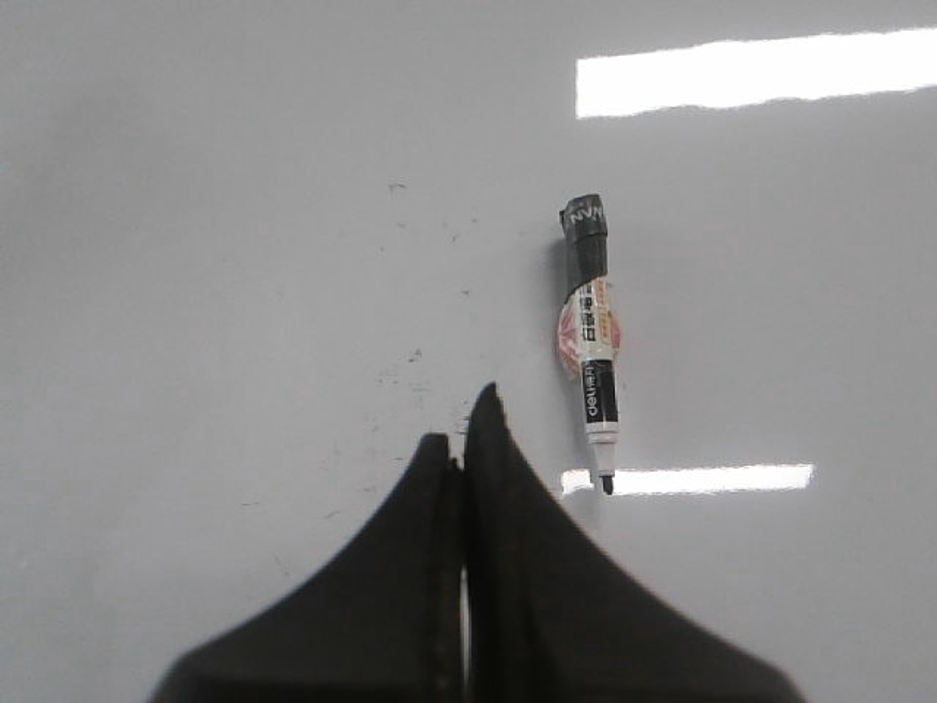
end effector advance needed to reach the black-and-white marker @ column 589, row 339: 20.5 cm.
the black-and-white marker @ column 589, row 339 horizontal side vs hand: Right.
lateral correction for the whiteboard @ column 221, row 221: Left by 12.6 cm.
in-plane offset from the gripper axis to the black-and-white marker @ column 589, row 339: Right by 5.8 cm; down by 5.0 cm.
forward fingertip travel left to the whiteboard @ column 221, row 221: 27.9 cm.
